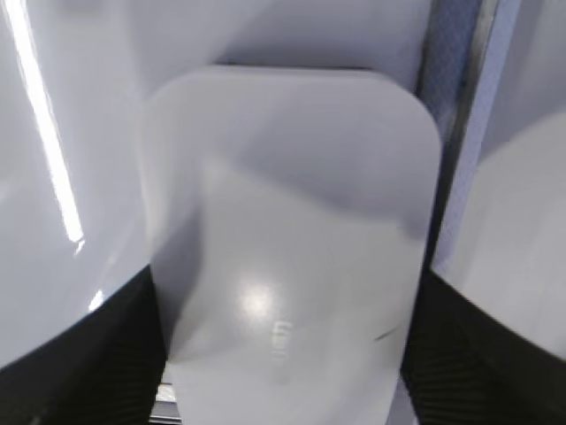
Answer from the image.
The spot at pixel (x=115, y=306) — depth? Answer in inches.
3.6
How far does the camera sit from the spot at pixel (x=240, y=261)? Answer in inches.
3.9
How far is the spot at pixel (x=529, y=19) from me, looking through this camera? Answer in inches.
4.2
I want the one farther from the camera, the spot at pixel (x=210, y=159) or the spot at pixel (x=479, y=303).
spot at pixel (x=479, y=303)
camera to the spot at pixel (x=91, y=241) distance pls
Answer in inches.
5.6
